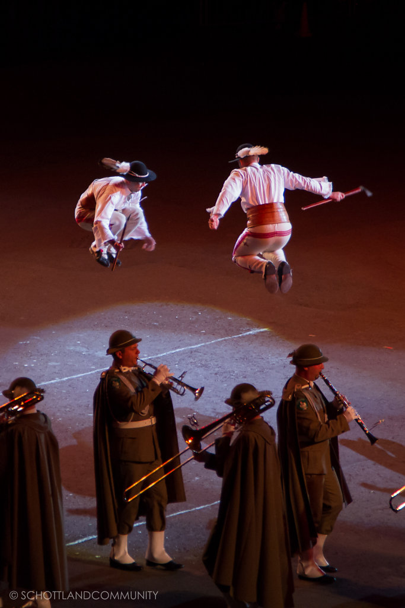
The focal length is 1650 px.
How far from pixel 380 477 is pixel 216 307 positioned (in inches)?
363

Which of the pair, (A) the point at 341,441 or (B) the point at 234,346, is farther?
(B) the point at 234,346

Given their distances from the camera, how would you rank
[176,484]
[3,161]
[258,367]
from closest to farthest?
1. [176,484]
2. [258,367]
3. [3,161]

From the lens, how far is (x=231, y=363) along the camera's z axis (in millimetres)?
20359

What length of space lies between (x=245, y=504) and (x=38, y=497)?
54.6 inches

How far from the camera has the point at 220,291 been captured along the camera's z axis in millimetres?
25641

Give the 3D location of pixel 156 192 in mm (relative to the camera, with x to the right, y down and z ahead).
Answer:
(-993, -2431, 35906)

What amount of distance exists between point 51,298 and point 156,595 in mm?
13853

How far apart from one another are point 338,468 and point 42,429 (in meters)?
2.82

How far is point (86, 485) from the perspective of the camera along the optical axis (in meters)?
15.1

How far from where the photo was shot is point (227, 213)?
1348 inches

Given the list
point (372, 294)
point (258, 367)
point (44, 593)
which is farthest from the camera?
point (372, 294)

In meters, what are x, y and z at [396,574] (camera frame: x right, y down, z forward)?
(1.40, 1.95, 11.92)

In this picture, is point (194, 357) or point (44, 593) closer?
point (44, 593)

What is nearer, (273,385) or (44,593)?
(44,593)

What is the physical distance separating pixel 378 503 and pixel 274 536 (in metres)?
3.89

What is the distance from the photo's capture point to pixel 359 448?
16656 mm

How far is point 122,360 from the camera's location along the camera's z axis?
12.8 m

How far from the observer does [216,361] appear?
67.2ft

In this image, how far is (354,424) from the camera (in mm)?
17641

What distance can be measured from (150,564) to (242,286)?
13.9 meters

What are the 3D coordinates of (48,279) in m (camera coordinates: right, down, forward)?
(-2.46, -0.38, 26.39)

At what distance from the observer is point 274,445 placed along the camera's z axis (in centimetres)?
1093
